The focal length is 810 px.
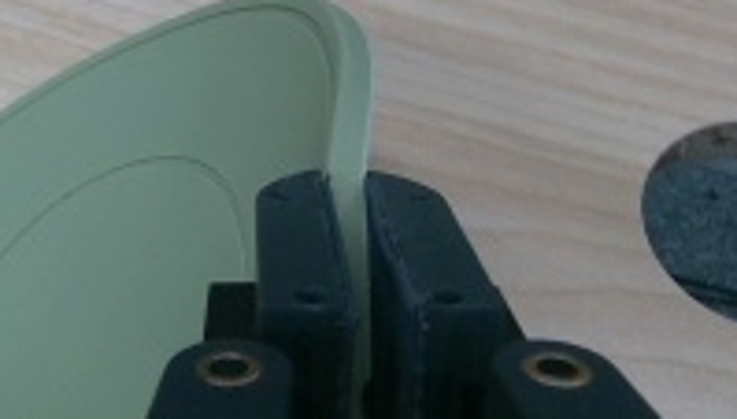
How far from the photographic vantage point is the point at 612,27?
0.210m

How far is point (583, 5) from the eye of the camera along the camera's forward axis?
0.213 metres

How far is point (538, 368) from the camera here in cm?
7.3

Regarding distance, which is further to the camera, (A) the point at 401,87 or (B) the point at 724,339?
(A) the point at 401,87

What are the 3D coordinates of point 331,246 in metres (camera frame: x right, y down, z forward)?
(-0.004, 0.004, 0.087)

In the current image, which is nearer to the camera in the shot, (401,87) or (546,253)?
(546,253)

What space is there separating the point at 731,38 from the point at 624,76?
0.094ft

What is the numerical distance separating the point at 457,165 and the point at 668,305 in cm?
5.5

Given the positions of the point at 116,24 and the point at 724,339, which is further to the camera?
the point at 116,24

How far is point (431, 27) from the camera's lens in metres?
0.212

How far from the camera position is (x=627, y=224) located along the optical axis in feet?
0.614

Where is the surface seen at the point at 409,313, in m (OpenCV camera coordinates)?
(0.004, 0.010, 0.077)

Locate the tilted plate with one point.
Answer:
(83,302)

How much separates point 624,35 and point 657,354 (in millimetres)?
81

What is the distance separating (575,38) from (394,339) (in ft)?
0.487

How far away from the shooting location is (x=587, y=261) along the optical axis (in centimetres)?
18.3

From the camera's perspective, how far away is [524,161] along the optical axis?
7.66 inches

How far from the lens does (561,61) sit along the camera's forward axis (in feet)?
0.678
